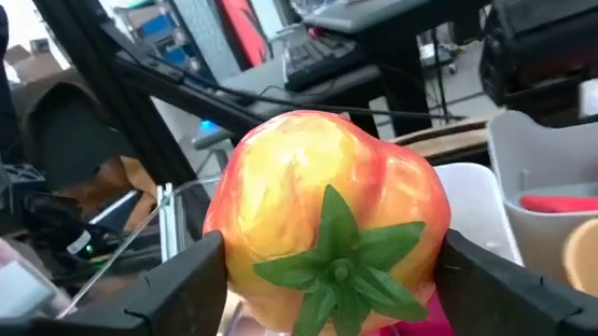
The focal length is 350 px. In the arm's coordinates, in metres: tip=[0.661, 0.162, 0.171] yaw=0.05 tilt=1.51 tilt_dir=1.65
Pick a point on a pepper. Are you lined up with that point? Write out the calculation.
Pepper: at (332, 225)
Where the gripper would land if lowered straight down: (333, 247)
Offset right in the picture ≈ 0.004 m
Offset up in the picture ≈ -0.017 m, after correcting for the viewing angle (in raw pixels, the point is above the landing spot)
Picture right, in the arm's axes = (cos(yaw), sin(yaw)) = (cos(0.05), sin(0.05)) = (0.999, 0.050)
Picture up, in the arm's axes = (-sin(yaw), cos(yaw)) = (-0.050, 0.999)
Move = offset right × picture right + offset up × picture up = 0.004 × (0.999, 0.050) + (-0.017) × (-0.050, 0.999) = (0.005, -0.017) m
Target = tip + move = (0.661, 0.162) + (0.005, -0.017) = (0.666, 0.145) m
Distance to move = √(0.005² + (-0.017)²) = 0.018 m
Lined up (within 0.02 m)? 0.018 < 0.02, so yes
